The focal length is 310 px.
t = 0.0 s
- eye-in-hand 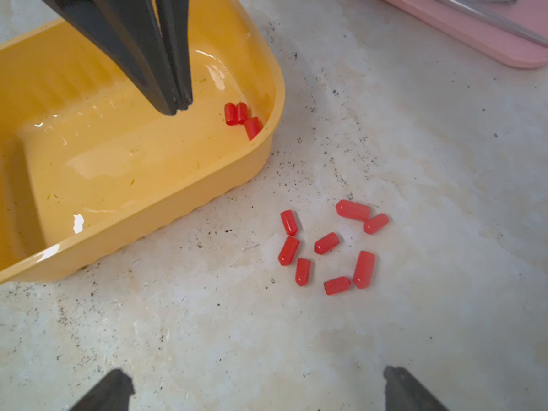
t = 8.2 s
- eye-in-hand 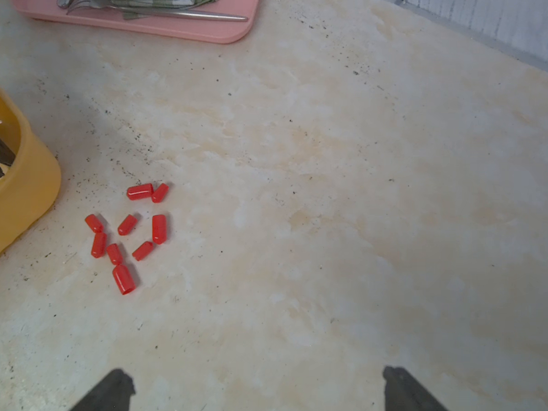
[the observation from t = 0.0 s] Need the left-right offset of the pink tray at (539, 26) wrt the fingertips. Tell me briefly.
Roughly 0.244 m to the right.
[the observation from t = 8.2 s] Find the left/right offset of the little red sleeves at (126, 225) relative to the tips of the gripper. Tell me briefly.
About 0.120 m to the left, I think.
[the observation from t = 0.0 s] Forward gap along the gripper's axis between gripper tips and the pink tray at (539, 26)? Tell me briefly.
0.245 m more.
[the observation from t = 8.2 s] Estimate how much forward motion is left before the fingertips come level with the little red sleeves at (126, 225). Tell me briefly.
Roughly 0.170 m ahead of the tips.
